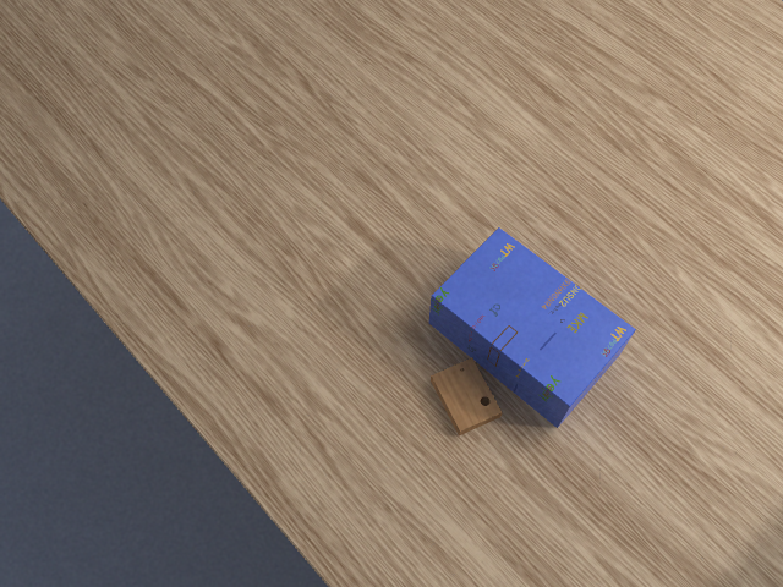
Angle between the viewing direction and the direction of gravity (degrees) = 26
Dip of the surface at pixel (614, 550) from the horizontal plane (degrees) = 0
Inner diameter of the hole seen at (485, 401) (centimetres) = 1.2
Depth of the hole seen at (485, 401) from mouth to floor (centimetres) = 1.6
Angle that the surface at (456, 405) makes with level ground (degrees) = 0
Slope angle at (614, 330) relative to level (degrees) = 0
